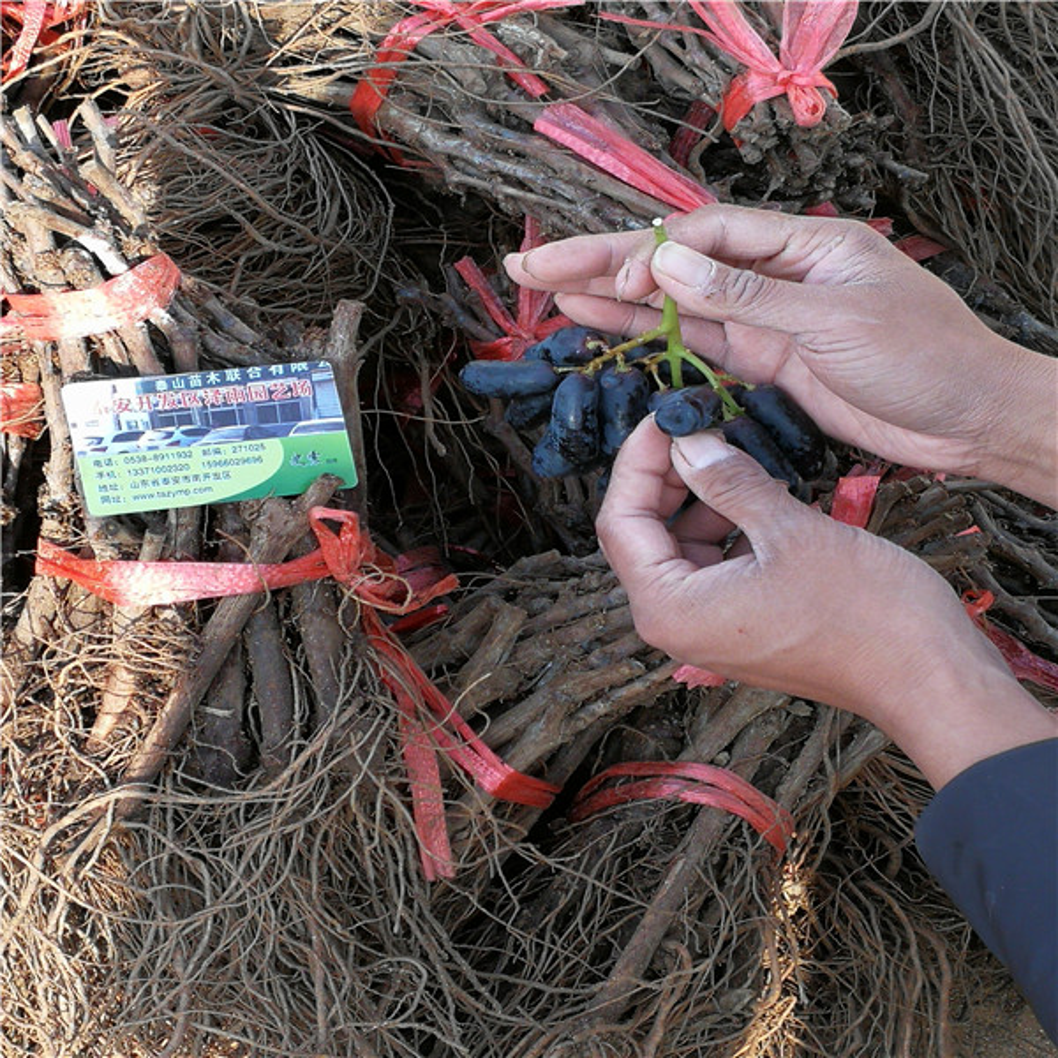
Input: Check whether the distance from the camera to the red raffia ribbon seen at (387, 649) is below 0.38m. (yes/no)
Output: no
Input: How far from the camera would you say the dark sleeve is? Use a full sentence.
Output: The distance between the lens and the dark sleeve is 0.494m.
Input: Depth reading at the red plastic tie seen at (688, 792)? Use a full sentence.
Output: The range from the camera to the red plastic tie seen at (688, 792) is 0.631m.
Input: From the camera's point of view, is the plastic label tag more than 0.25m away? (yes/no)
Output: yes
